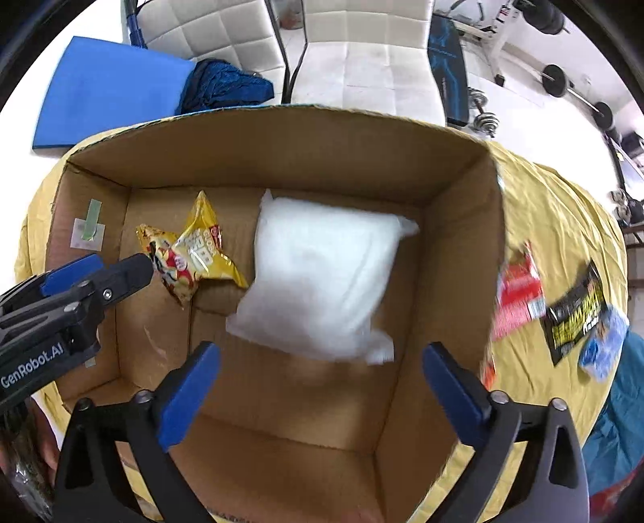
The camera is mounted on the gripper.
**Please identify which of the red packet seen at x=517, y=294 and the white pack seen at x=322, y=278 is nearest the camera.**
the white pack

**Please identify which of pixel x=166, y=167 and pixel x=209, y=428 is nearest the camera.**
pixel x=166, y=167

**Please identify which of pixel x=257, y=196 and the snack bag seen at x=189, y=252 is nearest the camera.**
the snack bag seen at x=189, y=252

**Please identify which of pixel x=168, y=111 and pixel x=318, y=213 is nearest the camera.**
pixel x=318, y=213

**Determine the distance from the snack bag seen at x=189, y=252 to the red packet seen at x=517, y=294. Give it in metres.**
~0.266 m

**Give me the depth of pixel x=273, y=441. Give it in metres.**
~0.197 m

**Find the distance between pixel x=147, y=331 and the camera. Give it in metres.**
~0.215 m

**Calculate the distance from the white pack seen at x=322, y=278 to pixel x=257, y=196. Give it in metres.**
~0.107 m

